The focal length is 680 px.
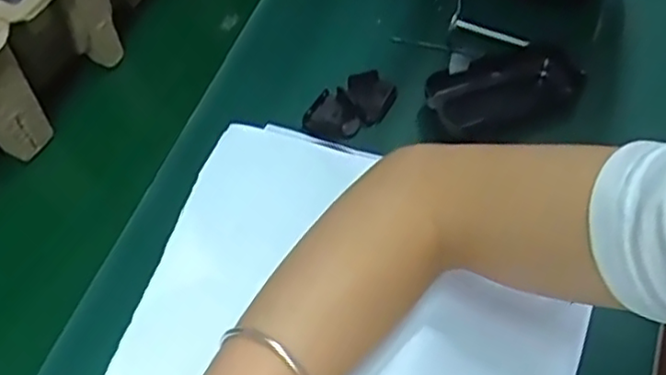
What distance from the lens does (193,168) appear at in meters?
0.445

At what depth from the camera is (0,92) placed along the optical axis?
17.96 inches

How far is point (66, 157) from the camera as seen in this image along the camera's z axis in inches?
21.96

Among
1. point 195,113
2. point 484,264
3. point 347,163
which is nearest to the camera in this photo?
point 484,264

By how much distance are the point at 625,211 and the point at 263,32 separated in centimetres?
33.9

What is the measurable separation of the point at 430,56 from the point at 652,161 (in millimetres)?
272

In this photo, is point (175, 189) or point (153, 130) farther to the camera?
point (153, 130)

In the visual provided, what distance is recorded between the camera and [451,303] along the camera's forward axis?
1.207 ft

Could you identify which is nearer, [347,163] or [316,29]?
[347,163]

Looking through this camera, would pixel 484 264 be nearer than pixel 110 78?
Yes

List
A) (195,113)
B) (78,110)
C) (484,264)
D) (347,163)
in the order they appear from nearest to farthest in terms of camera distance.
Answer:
(484,264) → (347,163) → (195,113) → (78,110)

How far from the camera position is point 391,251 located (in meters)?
0.351

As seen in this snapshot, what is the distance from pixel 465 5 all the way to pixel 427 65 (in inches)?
2.27

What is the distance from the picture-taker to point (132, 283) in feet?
1.351

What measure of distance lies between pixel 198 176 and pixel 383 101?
157 mm

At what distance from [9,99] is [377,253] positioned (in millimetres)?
288

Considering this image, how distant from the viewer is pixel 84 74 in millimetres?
565

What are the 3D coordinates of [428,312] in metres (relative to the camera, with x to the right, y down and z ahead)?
(0.050, 0.066, 0.362)

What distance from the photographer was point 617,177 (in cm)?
27.5

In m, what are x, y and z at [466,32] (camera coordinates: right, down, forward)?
(0.105, -0.121, 0.535)

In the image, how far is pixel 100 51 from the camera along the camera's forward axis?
54.2 centimetres

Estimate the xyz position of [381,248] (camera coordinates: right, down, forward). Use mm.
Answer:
(25, 31, 351)

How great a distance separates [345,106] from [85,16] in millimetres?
204
